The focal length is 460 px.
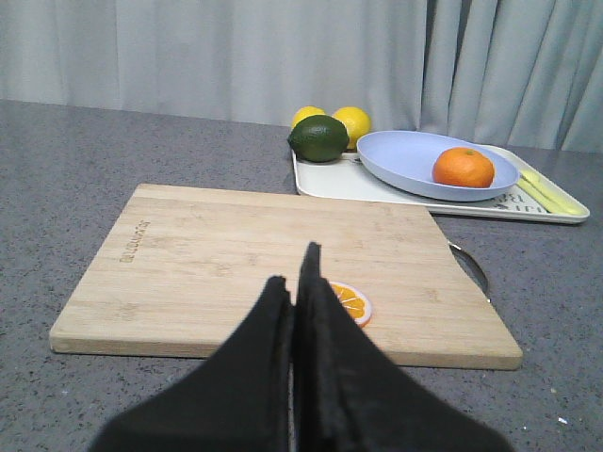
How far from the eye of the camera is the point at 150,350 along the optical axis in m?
0.313

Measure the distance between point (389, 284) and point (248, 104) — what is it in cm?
51.8

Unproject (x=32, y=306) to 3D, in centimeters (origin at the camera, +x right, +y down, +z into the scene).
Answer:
(-20.1, 7.6, 34.7)

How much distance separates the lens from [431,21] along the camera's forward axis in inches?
30.37

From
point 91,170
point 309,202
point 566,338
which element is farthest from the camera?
point 91,170

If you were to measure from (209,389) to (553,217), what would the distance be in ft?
1.995

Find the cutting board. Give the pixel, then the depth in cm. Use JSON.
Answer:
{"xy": [236, 255], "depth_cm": 40.9}

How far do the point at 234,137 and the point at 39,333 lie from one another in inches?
18.47

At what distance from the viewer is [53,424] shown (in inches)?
10.40

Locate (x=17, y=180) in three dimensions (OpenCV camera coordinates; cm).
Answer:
(-32.2, -2.8, 52.7)

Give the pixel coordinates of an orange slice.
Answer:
[349,301]

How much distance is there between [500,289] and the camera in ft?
1.437

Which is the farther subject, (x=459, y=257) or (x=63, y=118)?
(x=63, y=118)

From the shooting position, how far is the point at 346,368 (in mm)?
75

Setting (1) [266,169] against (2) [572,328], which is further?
(1) [266,169]

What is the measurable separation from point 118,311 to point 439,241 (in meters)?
0.309

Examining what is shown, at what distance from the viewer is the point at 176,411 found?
0.202ft

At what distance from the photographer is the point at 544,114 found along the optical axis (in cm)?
87.3

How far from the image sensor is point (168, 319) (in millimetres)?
328
